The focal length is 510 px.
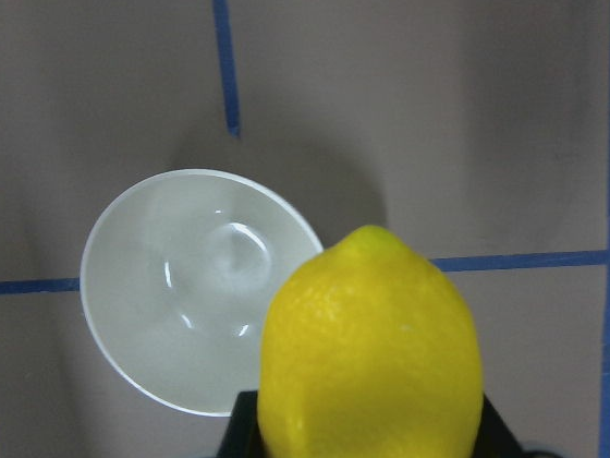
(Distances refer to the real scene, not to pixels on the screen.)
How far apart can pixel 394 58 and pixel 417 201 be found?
0.092m

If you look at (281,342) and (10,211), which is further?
(10,211)

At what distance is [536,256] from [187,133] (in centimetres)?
24.9

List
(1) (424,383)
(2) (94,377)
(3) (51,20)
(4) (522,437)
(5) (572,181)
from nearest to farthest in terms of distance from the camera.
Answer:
(1) (424,383), (5) (572,181), (3) (51,20), (4) (522,437), (2) (94,377)

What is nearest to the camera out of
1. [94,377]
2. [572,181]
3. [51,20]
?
[572,181]

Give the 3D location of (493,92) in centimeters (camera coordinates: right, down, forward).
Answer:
(11.8, -8.6, 31.5)

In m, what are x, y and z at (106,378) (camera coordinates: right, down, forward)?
(-0.155, 0.117, 0.400)

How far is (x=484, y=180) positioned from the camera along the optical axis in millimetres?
327

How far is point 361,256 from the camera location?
139 mm

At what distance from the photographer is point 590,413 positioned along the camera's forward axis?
35.4 centimetres

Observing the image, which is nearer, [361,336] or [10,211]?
[361,336]

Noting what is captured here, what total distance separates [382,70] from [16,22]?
24.6cm

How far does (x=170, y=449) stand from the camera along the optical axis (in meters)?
0.407

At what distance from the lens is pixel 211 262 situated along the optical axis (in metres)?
0.365

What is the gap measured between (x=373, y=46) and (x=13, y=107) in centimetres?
25.0

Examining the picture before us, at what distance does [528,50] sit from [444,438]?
0.263 m

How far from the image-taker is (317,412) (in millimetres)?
126

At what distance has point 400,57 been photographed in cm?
31.7

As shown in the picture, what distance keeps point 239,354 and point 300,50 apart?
209 mm

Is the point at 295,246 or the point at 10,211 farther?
the point at 10,211

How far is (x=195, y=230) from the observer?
1.166 feet

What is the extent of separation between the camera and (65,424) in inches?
16.30

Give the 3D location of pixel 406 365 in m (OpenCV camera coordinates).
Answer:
(0.025, 0.034, 0.125)
